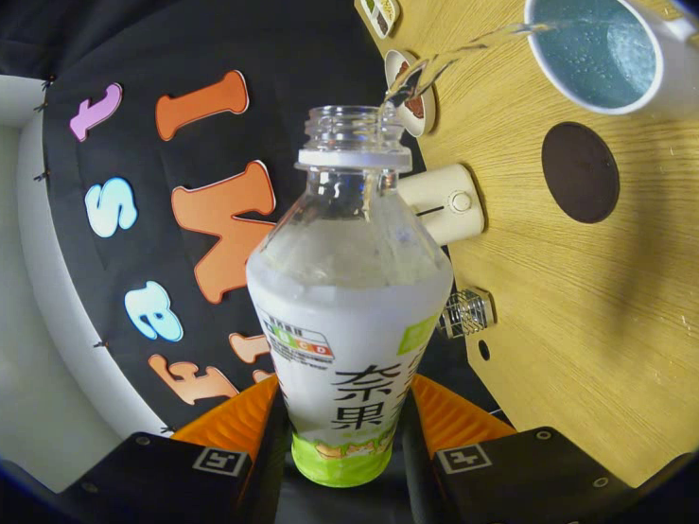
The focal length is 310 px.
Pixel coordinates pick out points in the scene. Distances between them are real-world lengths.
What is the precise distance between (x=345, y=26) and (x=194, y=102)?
46.2cm

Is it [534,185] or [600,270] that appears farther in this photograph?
[534,185]

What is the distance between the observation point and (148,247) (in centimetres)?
76.2

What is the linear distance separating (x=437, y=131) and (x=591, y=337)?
41.9cm

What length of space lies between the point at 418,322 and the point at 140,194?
3.007 feet

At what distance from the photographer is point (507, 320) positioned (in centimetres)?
42.2

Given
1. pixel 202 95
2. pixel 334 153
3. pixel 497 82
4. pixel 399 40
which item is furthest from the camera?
pixel 202 95

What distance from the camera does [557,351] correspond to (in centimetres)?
29.3

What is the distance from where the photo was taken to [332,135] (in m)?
0.075

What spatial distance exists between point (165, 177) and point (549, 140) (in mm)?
846

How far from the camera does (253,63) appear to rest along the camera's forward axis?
2.006 feet

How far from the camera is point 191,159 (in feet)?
2.250

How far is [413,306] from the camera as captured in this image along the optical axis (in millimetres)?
76

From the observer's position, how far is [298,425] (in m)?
0.111

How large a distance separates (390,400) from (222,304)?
2.587 ft

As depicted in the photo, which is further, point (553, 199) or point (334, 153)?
point (553, 199)

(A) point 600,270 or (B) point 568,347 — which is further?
(B) point 568,347

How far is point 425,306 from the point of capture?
7.8cm

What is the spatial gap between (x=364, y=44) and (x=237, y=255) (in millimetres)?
695

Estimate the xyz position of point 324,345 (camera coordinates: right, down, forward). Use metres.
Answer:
(-0.006, 0.025, 0.077)

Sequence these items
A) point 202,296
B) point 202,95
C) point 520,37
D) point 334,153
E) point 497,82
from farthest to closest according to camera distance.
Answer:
point 202,296 → point 202,95 → point 497,82 → point 520,37 → point 334,153

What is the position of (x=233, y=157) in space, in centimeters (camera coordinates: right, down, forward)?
(-28.5, -29.0, 68.0)

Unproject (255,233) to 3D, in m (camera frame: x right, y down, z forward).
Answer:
(-0.227, -0.078, 0.725)
